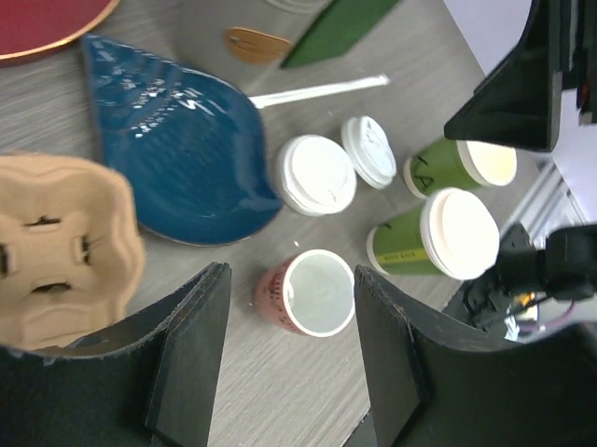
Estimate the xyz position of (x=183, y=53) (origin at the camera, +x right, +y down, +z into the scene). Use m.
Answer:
(-0.113, -0.167, 0.352)

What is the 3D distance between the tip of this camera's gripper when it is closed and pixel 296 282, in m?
0.211

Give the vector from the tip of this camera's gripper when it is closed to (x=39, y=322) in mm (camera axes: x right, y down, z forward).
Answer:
(-137, 35, 47)

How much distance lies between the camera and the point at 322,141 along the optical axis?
1.297ft

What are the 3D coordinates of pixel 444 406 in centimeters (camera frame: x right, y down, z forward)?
(2.5, 3.1, 6.2)

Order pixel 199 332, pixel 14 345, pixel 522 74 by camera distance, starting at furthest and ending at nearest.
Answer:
1. pixel 522 74
2. pixel 14 345
3. pixel 199 332

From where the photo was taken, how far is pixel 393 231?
390 mm

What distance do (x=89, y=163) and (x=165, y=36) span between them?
0.650 ft

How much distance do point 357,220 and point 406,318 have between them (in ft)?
1.152

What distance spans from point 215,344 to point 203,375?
0.048 feet

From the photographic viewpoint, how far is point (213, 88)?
344 millimetres

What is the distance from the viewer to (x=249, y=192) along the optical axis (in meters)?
0.346

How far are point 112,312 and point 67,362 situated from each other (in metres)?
0.201

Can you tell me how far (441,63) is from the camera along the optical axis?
590 mm

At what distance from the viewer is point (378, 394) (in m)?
0.108

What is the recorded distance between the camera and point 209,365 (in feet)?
0.373

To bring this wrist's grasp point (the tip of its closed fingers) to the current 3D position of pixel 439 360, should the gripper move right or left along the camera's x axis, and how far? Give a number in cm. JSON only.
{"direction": "right", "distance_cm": 2.7}

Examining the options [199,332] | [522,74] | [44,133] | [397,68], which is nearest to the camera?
[199,332]

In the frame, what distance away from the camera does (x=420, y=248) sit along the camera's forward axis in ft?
1.143

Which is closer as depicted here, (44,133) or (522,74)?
(522,74)

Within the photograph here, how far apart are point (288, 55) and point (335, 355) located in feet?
1.087

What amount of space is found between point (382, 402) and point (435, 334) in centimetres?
3.9

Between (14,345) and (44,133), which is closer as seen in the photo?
(14,345)

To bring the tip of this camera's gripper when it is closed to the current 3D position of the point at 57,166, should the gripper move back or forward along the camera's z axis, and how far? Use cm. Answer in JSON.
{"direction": "forward", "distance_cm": 7.2}

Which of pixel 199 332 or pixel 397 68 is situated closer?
pixel 199 332

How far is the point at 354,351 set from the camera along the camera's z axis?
0.396 metres

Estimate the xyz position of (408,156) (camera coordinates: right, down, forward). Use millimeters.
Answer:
(149, -94, 502)
